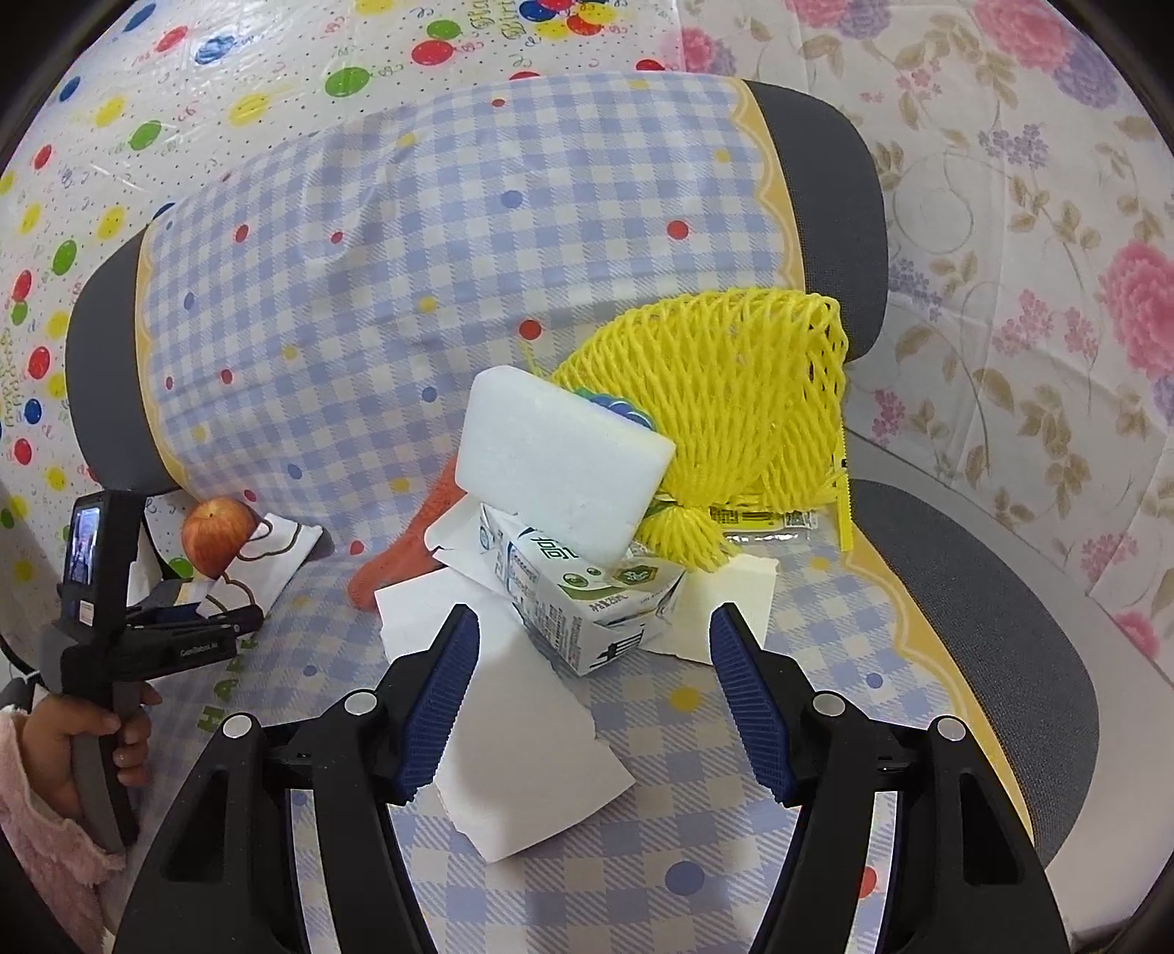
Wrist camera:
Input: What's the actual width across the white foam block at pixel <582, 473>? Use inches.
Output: Just about 2.8 inches.
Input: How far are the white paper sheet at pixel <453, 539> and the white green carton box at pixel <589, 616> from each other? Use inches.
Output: Estimated: 4.8 inches.
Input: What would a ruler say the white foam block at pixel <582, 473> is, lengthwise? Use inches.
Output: I'd guess 3.9 inches.
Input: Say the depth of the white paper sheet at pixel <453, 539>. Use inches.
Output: Depth: 10.6 inches.
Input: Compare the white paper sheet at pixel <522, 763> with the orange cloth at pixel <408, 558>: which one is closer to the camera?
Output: The white paper sheet is closer.
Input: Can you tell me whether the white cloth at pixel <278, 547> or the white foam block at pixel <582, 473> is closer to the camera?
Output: Pretty sure it's the white foam block.
